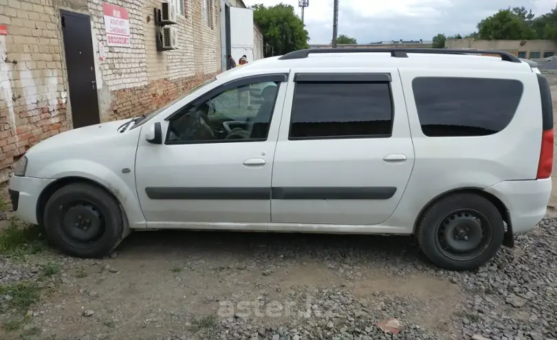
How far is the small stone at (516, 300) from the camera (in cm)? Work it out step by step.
Edges: (506, 297), (524, 304)
Actual size: about 15.1 cm
Size in pixels = sqrt((524 - 506)^2 + (304 - 297)^2) = 19 px
Focal length: about 440 px
Distance from the camera = focal length * actual size / size in pixels = 440 * 15.1 / 19 = 349.7 cm
